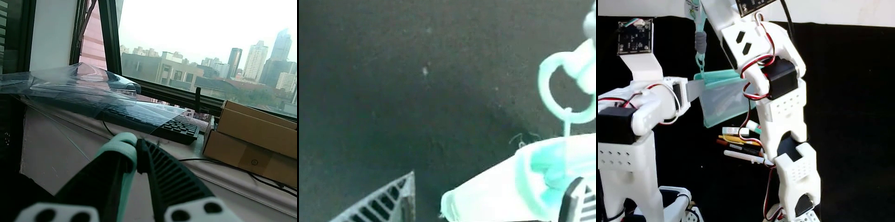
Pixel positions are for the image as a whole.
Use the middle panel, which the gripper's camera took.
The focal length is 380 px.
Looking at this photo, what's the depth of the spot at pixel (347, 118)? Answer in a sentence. The estimated depth of the spot at pixel (347, 118) from the camera is 32 centimeters.
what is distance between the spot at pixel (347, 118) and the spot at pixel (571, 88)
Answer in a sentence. The actual distance between the spot at pixel (347, 118) and the spot at pixel (571, 88) is close to 20 centimeters.
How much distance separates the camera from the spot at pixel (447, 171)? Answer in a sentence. In this image, the depth of the spot at pixel (447, 171) is roughly 31 centimeters.
